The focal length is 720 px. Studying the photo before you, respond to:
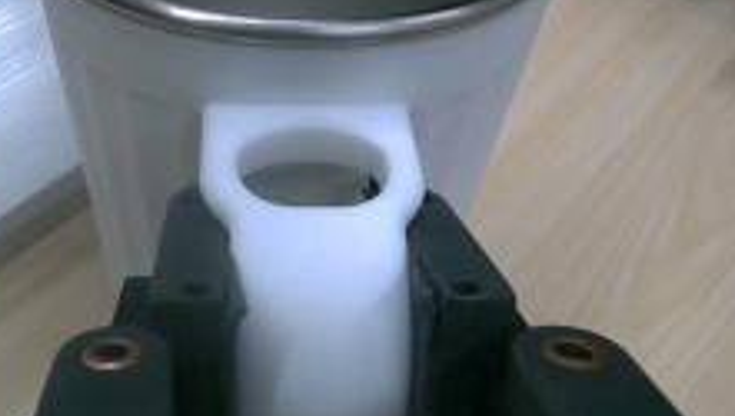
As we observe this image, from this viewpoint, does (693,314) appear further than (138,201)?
Yes

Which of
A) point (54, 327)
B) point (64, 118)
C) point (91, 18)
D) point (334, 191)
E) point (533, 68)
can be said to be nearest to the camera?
point (91, 18)

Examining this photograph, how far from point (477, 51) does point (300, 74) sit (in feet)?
0.084

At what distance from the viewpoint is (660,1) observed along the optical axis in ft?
1.201

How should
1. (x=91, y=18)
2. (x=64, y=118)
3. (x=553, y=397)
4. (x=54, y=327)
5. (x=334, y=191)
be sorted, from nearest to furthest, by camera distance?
(x=553, y=397) → (x=91, y=18) → (x=334, y=191) → (x=54, y=327) → (x=64, y=118)

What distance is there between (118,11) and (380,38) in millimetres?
35

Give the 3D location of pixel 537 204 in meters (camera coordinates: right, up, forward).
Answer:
(0.057, 0.001, 0.267)

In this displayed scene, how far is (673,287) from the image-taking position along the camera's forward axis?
252mm

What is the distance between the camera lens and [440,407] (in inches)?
3.20

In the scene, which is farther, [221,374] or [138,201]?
[138,201]

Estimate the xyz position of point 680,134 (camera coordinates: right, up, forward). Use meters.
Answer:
(0.118, 0.028, 0.303)

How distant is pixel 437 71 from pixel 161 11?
0.038 meters

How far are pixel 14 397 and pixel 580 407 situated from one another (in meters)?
0.172

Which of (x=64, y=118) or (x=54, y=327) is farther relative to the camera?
(x=64, y=118)

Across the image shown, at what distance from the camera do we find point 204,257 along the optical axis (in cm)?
8.0

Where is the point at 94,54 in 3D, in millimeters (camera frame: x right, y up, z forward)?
(-41, 23, 103)

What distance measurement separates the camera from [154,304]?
0.235 ft

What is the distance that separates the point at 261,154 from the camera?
0.100m

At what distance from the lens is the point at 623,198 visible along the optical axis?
0.905ft

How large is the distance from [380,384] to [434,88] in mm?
45

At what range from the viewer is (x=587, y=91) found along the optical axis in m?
0.314

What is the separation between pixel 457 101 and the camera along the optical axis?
115 millimetres

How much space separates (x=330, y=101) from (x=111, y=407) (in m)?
0.055
